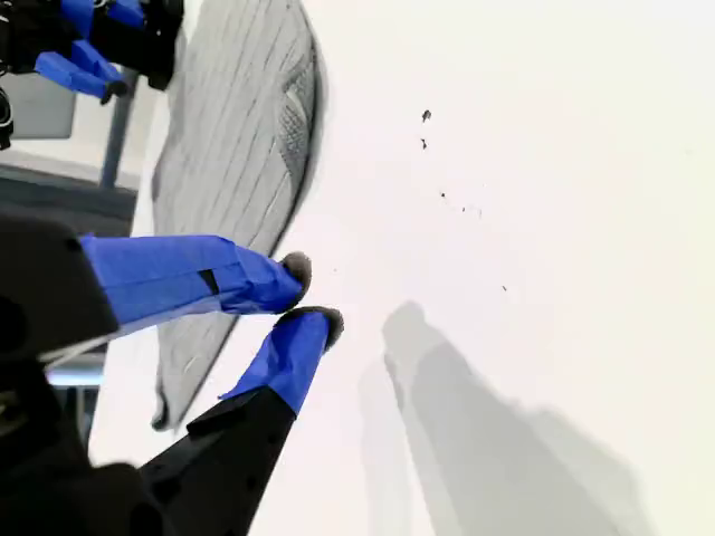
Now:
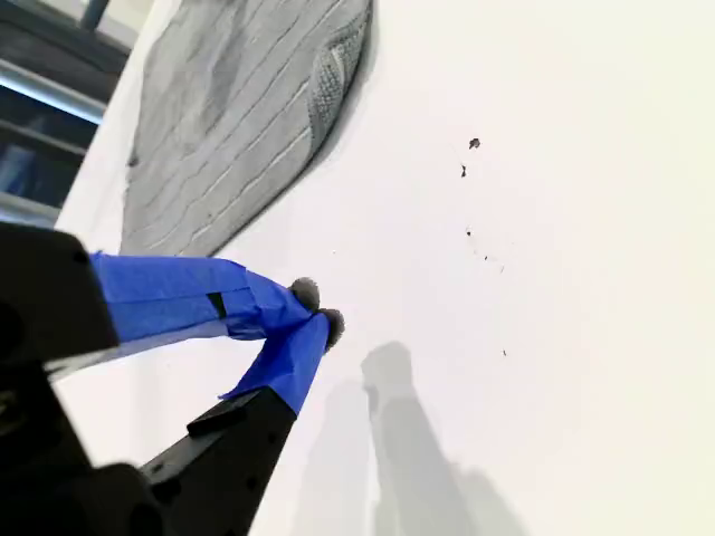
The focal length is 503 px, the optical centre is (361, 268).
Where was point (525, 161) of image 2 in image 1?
[471, 108]
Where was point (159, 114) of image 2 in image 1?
[169, 224]
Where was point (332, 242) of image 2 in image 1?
[331, 259]
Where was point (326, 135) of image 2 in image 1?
[304, 170]
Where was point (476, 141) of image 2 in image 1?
[427, 112]
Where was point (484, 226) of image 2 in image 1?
[452, 181]
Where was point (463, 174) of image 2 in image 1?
[423, 146]
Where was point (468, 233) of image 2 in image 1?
[442, 195]
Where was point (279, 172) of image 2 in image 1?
[273, 220]
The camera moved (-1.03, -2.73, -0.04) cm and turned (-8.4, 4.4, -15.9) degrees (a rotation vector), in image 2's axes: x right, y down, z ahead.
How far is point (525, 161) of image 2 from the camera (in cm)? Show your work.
In image 1: (471, 108)
Lens distortion: small
With the camera's turn undone = (471, 108) rotated by (8.4, -4.4, 15.9) degrees = (488, 60)
Disparity in y = 60 − 161 = -101 px
Pixels from centre = 60 − 268 = -208 px
Depth = (focal length × move down − pixels from centre × move ahead) ÷ disparity = (503 × (-2.73) − (-208) × (-0.04)) ÷ (-101) = (-1373.19 − 8.32) ÷ (-101) = -1381.51 ÷ (-101) = 13.7 cm
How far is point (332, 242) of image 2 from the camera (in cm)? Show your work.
In image 1: (331, 259)
Lens distortion: small
With the camera's turn undone = (331, 259) rotated by (8.4, -4.4, 15.9) degrees = (306, 172)
Disparity in y = 172 − 242 = -70 px
Pixels from centre = 172 − 268 = -96 px
Depth = (focal length × move down − pixels from centre × move ahead) ÷ disparity = (503 × (-2.73) − (-96) × (-0.04)) ÷ (-70) = (-1373.19 − 3.84) ÷ (-70) = -1377.03 ÷ (-70) = 19.7 cm
